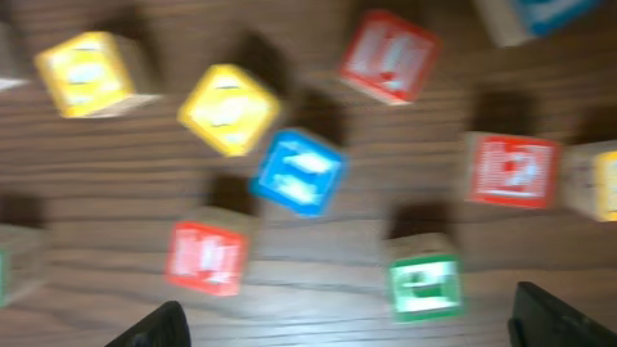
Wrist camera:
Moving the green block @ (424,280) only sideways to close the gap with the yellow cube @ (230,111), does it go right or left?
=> left
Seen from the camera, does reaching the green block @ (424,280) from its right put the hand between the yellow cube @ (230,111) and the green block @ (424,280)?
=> no
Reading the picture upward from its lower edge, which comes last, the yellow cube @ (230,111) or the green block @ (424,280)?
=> the yellow cube
